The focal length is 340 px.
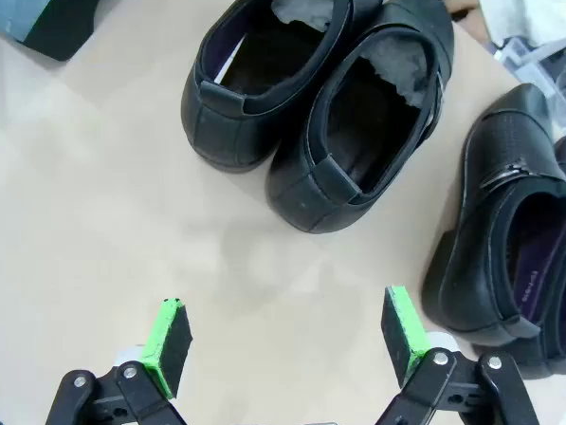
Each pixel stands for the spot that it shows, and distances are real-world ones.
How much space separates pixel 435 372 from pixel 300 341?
0.570ft

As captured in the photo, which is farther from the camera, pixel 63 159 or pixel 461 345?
pixel 461 345

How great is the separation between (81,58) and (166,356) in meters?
0.269

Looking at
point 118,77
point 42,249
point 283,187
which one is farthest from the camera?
point 118,77

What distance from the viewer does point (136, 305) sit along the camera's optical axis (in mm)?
230

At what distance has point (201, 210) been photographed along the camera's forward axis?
0.245 m

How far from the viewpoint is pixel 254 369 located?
0.776ft

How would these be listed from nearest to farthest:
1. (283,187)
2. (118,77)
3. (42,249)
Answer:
(283,187) → (42,249) → (118,77)

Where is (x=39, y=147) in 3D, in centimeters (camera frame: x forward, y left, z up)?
(23.0, 20.0, 5.5)

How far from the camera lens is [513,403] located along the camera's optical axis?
0.065 m

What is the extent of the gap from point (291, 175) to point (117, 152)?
14.5 centimetres

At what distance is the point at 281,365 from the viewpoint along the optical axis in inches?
9.44

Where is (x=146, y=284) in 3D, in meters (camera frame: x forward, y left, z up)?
(0.233, 0.099, -0.052)

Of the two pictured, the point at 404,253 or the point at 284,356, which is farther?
the point at 404,253

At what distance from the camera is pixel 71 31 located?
22.1cm

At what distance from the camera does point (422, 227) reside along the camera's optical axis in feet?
0.884

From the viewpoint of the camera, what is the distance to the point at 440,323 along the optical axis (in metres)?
0.244

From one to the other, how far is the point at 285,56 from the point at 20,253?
0.875 ft

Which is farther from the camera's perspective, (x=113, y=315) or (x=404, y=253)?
(x=404, y=253)

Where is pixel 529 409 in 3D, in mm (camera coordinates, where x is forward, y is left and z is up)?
(62, -64, -50)

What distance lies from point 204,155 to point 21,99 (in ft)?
0.638

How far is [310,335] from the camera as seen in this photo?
24.6 cm

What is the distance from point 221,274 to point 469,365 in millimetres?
185
